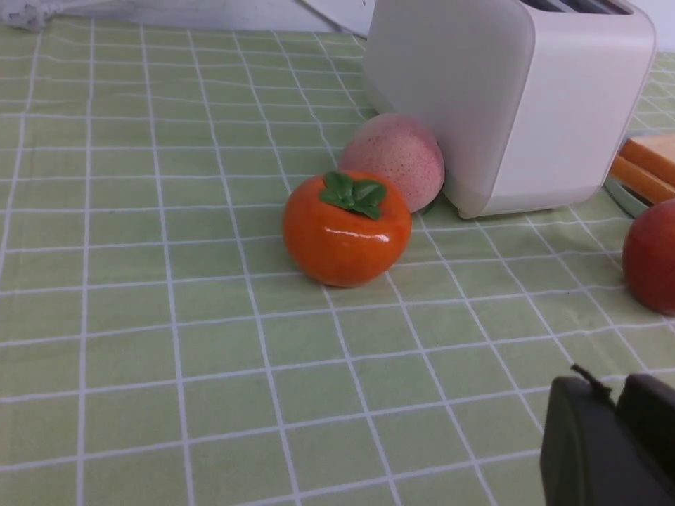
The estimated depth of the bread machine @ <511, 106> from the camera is 408 millimeters.
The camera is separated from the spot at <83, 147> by 478 millimeters.
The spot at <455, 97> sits 452 millimeters from the camera.
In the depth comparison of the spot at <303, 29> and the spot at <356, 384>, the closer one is the spot at <356, 384>.
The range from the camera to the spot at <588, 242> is 476 millimeters.
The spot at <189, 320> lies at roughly 358 millimeters from the camera.
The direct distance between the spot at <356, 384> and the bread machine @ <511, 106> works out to 206 millimeters.
